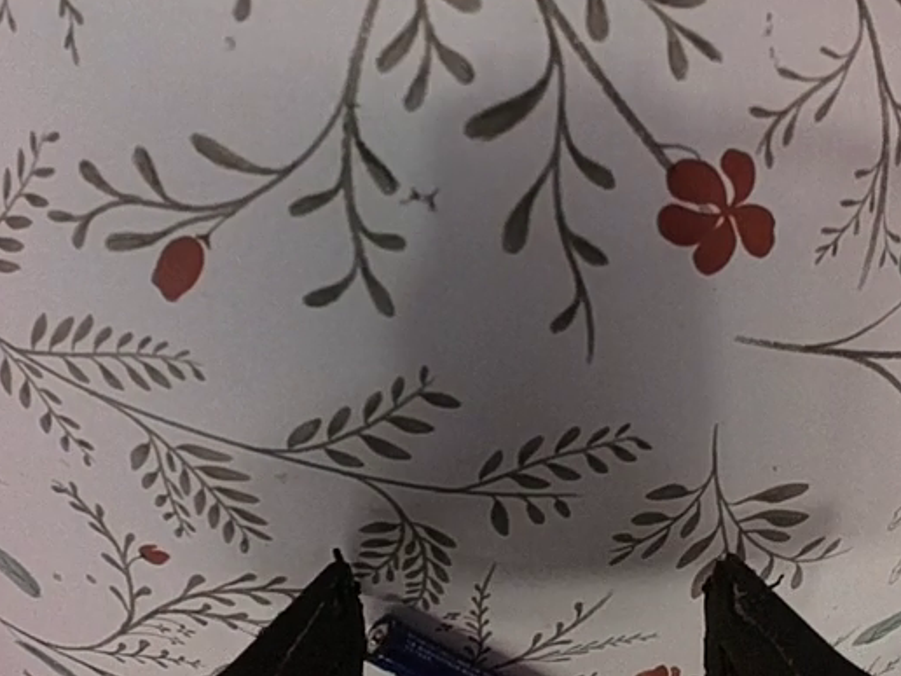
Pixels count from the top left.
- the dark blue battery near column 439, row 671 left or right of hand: Left
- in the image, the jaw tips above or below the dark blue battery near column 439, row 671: Above
